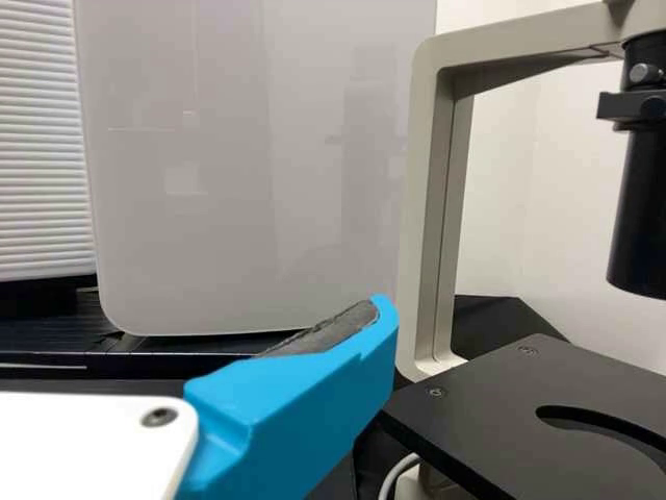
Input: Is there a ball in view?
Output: no
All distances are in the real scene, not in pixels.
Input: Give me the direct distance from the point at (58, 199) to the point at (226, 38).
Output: 22.7 cm
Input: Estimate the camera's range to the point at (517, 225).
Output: 89.6 cm
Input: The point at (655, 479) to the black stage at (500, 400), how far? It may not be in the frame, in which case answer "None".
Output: 7.5 cm
